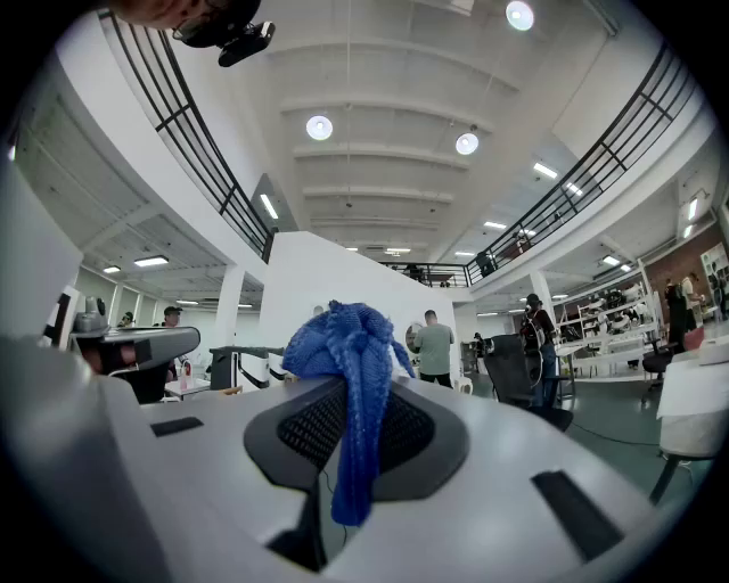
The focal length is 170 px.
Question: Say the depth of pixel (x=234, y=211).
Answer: 2725 millimeters, roughly.

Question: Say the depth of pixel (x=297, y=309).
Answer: 3198 millimeters, roughly.

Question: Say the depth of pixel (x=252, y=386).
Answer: 1689 millimeters, roughly.

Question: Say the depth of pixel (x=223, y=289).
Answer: 2460 millimeters, roughly.

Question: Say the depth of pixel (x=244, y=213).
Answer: 3048 millimeters, roughly.

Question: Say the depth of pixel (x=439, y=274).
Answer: 5418 millimeters, roughly.

